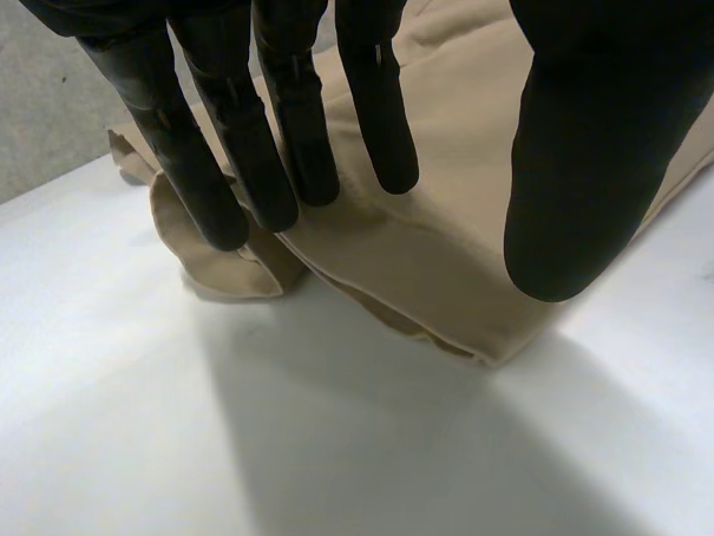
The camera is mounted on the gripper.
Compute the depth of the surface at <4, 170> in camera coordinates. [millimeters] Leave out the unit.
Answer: 589
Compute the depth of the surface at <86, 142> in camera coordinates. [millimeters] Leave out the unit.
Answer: 615
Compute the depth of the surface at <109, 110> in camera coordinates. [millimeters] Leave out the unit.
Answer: 613
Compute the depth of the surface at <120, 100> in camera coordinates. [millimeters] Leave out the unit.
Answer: 614
